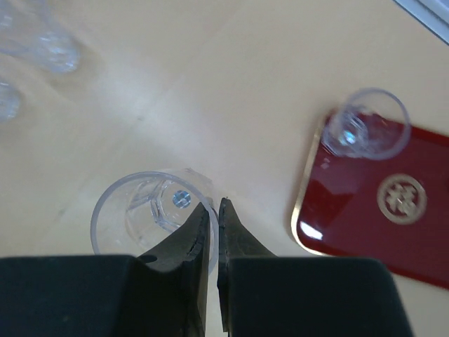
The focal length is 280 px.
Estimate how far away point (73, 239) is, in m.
0.313
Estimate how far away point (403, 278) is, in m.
0.310
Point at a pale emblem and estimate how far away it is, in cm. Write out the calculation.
Position in the image: (401, 196)
Edges: (383, 180), (419, 216)
Apparent size = √((419 − 383)² + (216 − 180)²) = 51 px
Real size ≈ 5.8 cm
Depth = focal length × real size ÷ apparent size = 280 × 5.8 ÷ 51 = 31.8 cm
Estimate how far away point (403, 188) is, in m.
0.314
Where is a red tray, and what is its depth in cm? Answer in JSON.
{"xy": [382, 210], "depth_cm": 31.2}
